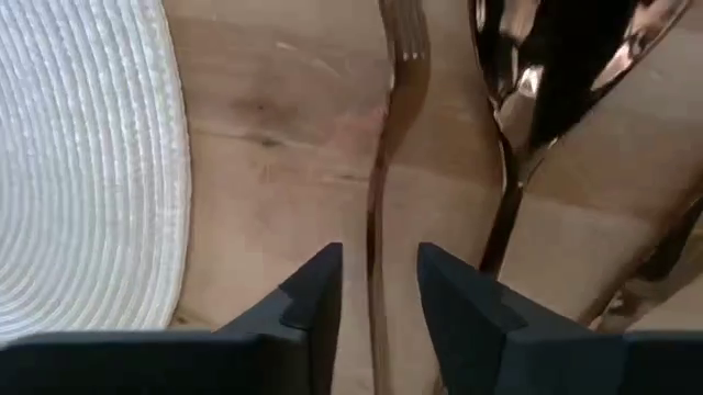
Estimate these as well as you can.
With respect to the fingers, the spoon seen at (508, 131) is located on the right.
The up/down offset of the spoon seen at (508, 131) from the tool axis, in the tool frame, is 4.0 cm up.
